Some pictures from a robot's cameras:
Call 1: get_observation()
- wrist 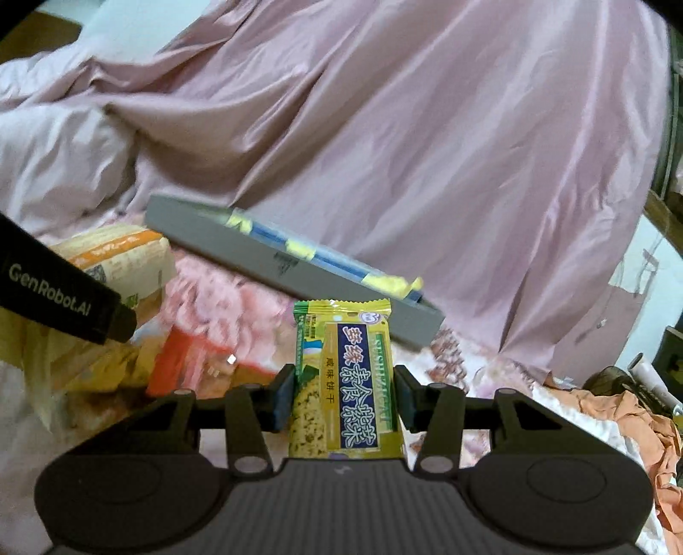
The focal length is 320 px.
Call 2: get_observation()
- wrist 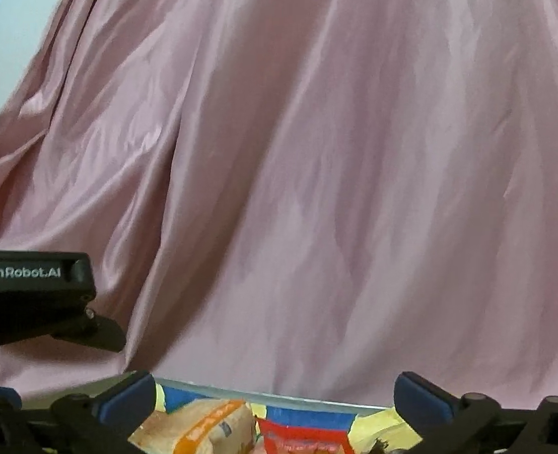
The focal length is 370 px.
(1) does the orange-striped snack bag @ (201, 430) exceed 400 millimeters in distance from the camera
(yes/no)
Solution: No.
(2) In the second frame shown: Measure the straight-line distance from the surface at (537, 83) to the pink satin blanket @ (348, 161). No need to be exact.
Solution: 297 millimeters.
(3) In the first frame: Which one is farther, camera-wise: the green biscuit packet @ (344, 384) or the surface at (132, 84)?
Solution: The surface at (132, 84).
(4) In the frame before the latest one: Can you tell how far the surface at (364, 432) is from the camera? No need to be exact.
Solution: 115 millimeters.
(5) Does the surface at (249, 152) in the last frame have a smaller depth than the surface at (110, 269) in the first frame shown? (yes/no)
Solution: No.
